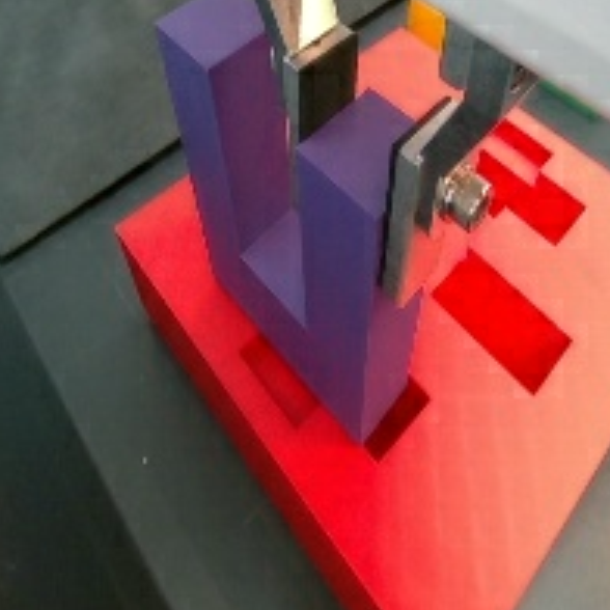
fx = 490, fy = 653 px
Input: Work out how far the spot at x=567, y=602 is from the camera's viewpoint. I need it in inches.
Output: about 8.4 inches
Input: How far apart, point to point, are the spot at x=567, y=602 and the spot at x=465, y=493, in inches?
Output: about 3.1 inches
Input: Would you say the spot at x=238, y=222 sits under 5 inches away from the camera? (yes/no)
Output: no
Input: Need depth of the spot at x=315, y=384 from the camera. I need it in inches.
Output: about 8.1 inches
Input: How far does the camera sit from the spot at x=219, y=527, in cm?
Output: about 24.0 centimeters
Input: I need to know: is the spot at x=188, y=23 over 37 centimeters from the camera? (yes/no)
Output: no
